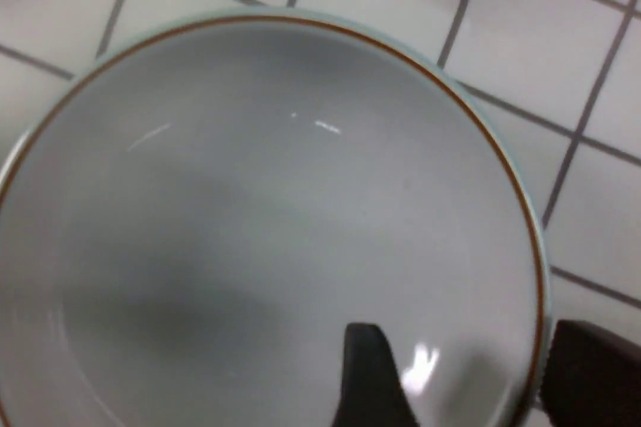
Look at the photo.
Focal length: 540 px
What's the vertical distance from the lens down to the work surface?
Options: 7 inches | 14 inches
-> 7 inches
